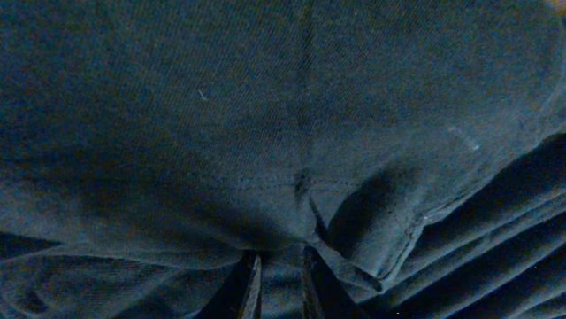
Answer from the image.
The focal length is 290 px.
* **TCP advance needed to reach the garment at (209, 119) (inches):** 0.2
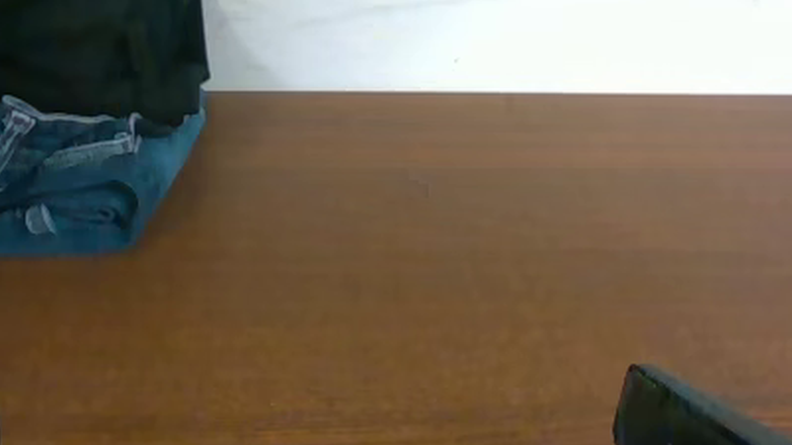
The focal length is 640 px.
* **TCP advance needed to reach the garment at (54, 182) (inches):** 11.0
